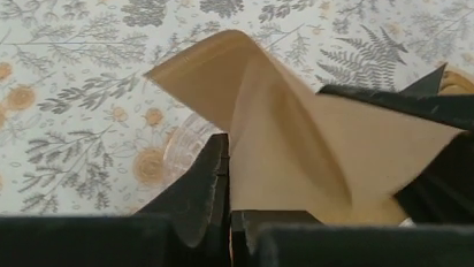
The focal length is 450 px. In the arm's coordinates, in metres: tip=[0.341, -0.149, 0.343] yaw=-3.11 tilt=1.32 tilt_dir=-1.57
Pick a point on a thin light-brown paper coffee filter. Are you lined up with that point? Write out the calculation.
Thin light-brown paper coffee filter: at (325, 142)
Going straight down, the gripper lands at: (179, 251)
Offset right in the picture ≈ 0.024 m
Offset up in the picture ≈ -0.006 m (measured in the arm's xy plane; from this camera angle, the point appears above the landing spot)
Picture right, in the arm's axes = (cos(yaw), sin(yaw)) = (cos(-3.11), sin(-3.11)) = (-1.000, -0.032)
Picture up, in the arm's axes = (-sin(yaw), cos(yaw)) = (0.032, -1.000)
Move = offset right * picture right + offset up * picture up = 0.024 * (-1.000, -0.032) + (-0.006) * (0.032, -1.000) = (-0.024, 0.005) m
New position = tip + move = (0.341, -0.149) + (-0.024, 0.005) = (0.317, -0.144) m
Distance to move = sqrt((-0.024)^2 + 0.005^2) = 0.025 m
Lined up (within 0.02 m)? 0.025 >= 0.02, so no
